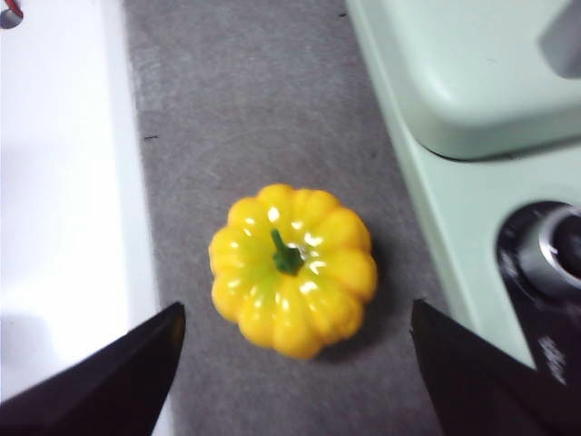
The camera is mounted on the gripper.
Measured along the approach axis, the fingertips are short of the pumpkin located at x=292, y=268 by 55 mm.
The side offset from the fingertips to the pumpkin located at x=292, y=268 works out to 3 mm to the left.
